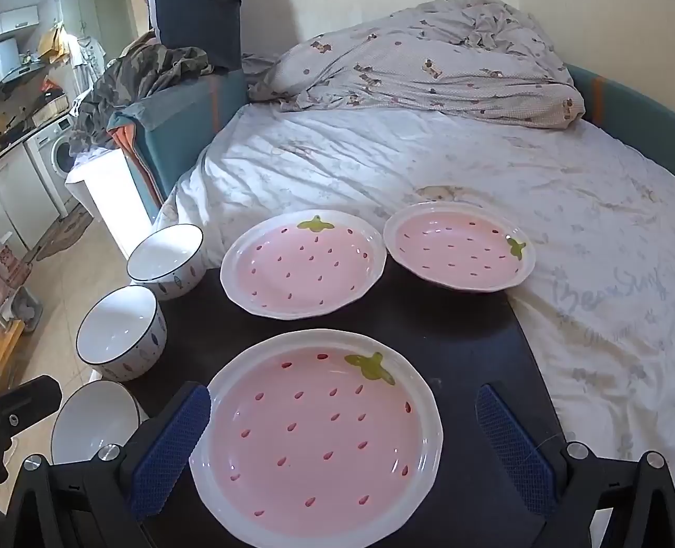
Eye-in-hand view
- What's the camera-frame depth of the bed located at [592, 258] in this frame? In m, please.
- 0.345 m
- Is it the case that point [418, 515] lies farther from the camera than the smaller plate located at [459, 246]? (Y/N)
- N
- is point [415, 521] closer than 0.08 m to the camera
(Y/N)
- N
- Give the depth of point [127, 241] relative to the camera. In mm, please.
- 931 mm
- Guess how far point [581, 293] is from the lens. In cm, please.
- 30.4 cm
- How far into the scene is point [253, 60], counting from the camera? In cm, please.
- 118.1 cm
